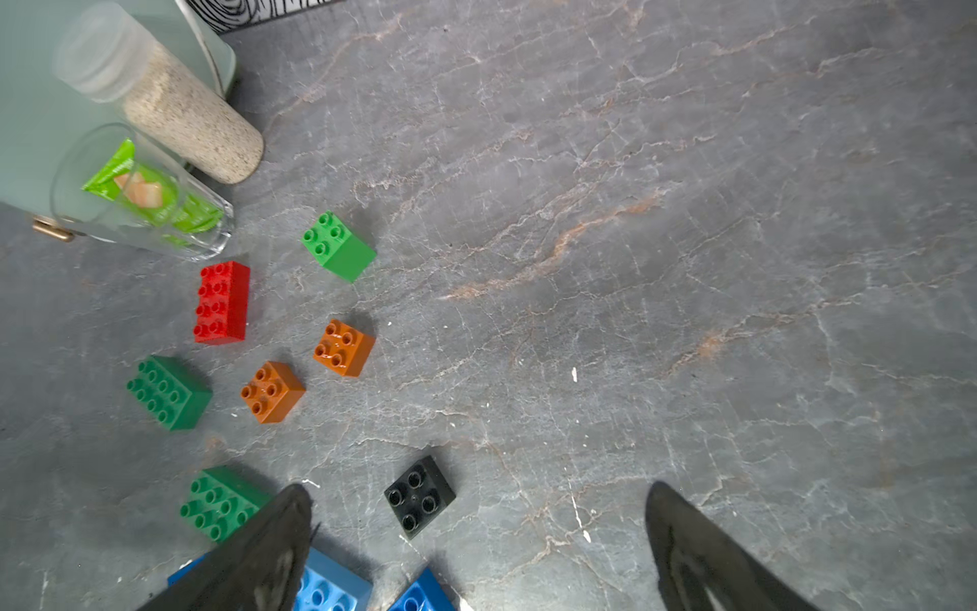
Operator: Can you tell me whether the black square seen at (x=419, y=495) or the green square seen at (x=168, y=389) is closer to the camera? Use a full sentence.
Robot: Between the black square seen at (x=419, y=495) and the green square seen at (x=168, y=389), the one that comes first in depth is the black square.
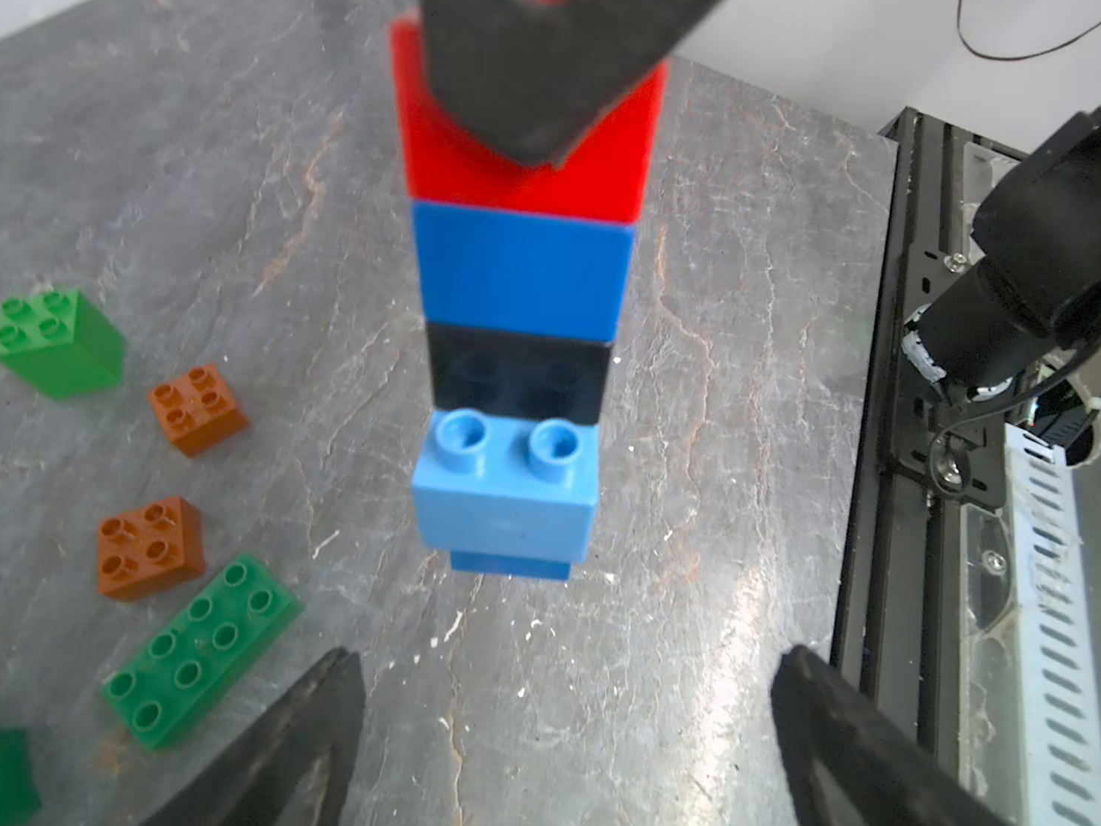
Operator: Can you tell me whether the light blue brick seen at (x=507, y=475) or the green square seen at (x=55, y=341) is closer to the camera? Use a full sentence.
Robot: Between the light blue brick seen at (x=507, y=475) and the green square seen at (x=55, y=341), the one that comes first in depth is the light blue brick.
